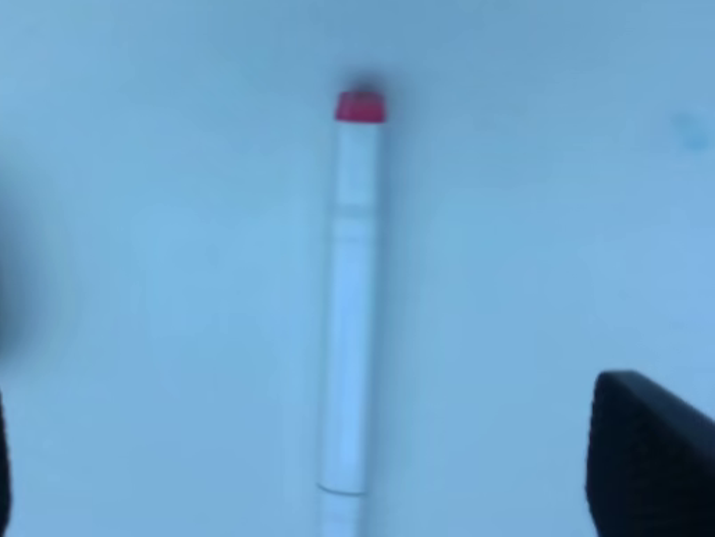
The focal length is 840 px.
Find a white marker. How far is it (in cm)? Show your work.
Position in the image: (360, 118)
Opposite edges: (329, 312), (375, 314)
Size in pixels = √((375 - 329)² + (314 - 312)²) = 46 px
Actual size ≈ 1.4 cm
Depth = focal length × actual size / size in pixels = 840 × 1.4 / 46 = 25.6 cm
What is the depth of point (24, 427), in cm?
28.3
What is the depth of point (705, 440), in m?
0.09
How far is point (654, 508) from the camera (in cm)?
9.9
